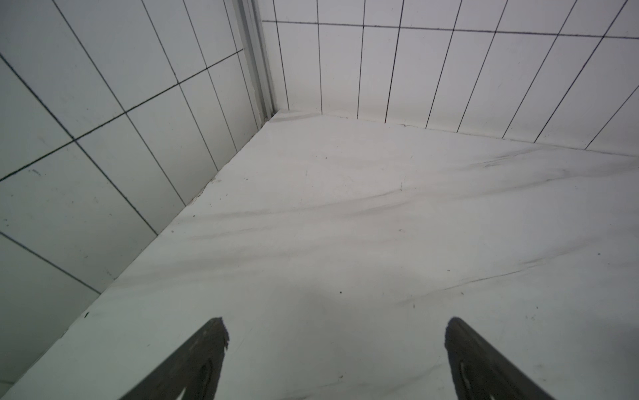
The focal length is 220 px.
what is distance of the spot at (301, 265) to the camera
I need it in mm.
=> 214 millimetres
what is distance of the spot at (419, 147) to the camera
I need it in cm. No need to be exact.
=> 34 centimetres
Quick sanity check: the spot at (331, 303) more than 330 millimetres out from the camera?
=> no
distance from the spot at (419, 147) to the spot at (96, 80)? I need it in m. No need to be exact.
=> 0.39 metres
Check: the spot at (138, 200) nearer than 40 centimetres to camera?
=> yes
